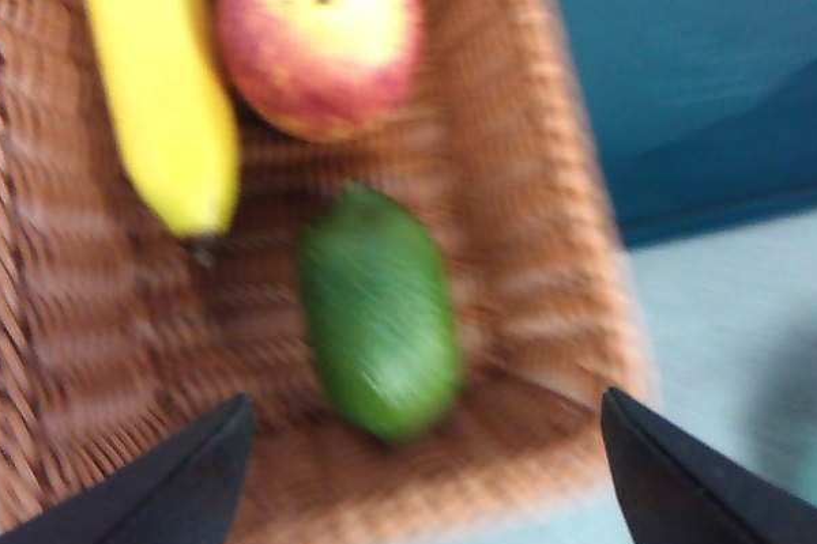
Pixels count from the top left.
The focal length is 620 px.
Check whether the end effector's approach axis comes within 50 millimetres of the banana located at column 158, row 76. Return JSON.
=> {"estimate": false}
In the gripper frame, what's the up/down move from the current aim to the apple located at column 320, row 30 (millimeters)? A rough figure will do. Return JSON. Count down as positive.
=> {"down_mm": -71}
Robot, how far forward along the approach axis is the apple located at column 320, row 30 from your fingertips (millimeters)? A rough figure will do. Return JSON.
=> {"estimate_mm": 106}
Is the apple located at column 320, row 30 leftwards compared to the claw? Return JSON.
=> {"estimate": true}
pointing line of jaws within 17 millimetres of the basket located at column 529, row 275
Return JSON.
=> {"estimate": false}
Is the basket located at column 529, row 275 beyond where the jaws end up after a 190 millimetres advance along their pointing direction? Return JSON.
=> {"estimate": false}
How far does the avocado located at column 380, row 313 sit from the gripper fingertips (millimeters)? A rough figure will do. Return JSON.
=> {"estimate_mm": 78}
